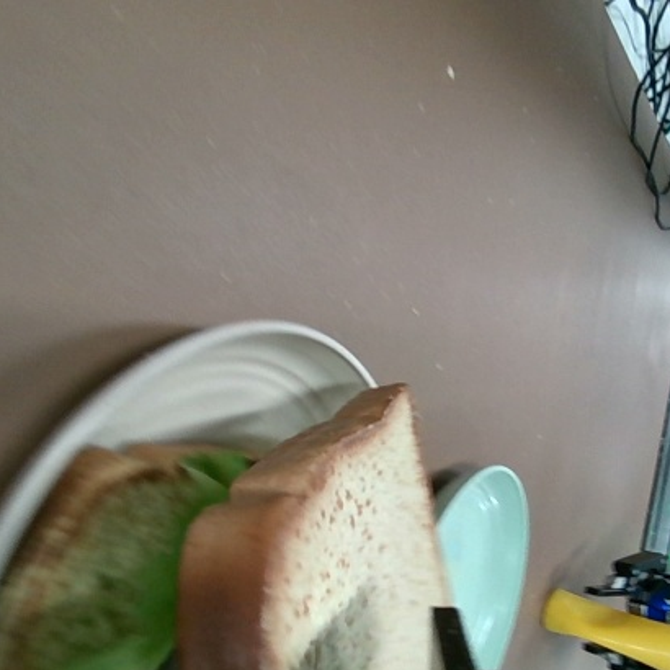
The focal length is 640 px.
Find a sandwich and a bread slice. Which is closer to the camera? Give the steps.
Sandwich: pixel (288, 576), depth ≈ 12.2 cm
Bread slice: pixel (66, 603), depth ≈ 16.6 cm
Compare the depths: 12.2 < 16.6
Closer: sandwich
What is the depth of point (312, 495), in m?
0.137
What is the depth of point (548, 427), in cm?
59.3
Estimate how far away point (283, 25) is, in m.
0.231
